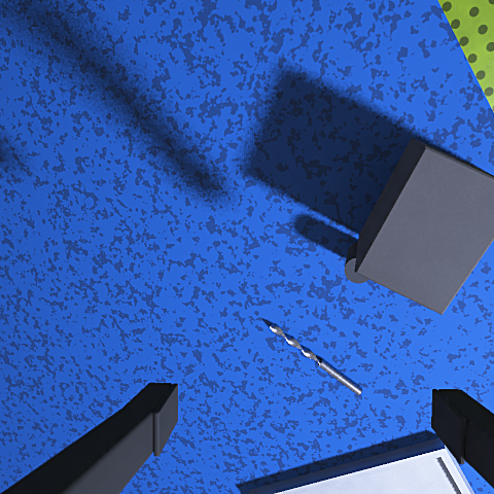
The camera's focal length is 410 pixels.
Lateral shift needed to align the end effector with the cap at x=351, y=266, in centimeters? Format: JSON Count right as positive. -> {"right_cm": 3.0}
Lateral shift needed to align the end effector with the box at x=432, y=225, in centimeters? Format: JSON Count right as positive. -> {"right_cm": 5.5}
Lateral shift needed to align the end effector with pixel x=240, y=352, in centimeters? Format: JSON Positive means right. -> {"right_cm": -3.7}
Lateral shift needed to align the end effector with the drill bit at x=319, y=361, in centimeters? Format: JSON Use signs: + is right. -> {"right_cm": 1.8}
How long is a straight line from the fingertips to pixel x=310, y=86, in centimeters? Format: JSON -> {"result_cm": 16.6}
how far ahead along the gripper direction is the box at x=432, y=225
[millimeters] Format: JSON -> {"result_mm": 25}
